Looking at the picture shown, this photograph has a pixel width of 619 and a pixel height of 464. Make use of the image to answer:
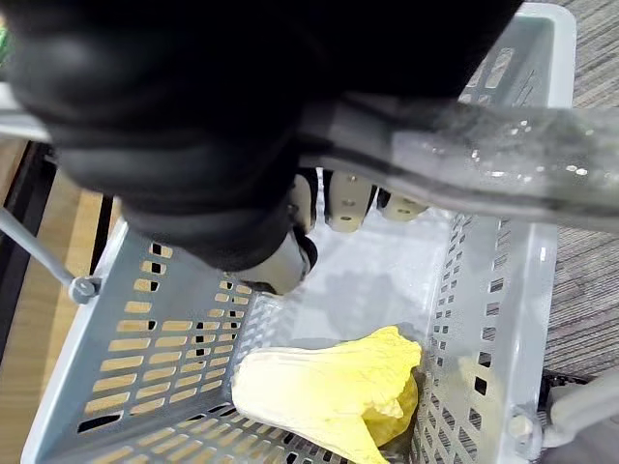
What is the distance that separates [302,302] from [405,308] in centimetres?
12.9

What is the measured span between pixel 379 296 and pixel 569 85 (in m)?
0.260

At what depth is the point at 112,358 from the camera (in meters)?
0.221

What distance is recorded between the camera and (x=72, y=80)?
42 mm

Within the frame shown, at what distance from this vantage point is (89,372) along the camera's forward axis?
0.206 m

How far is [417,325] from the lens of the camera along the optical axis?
33.8cm

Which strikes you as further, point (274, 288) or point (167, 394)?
point (167, 394)

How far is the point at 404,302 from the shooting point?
1.147 feet

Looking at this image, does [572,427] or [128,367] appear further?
[128,367]

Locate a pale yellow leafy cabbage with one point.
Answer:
(334, 390)

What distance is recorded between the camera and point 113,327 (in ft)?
0.699

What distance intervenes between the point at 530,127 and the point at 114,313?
0.254 metres

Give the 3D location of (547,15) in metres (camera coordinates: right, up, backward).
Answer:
(0.139, 0.129, -0.161)

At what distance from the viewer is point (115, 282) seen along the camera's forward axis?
0.703 feet

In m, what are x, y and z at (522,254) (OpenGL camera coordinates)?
(0.106, -0.005, -0.140)

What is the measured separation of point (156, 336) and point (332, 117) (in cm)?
26.6

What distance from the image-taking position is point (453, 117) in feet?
0.168

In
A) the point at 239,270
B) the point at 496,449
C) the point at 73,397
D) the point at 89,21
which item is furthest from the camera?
the point at 73,397
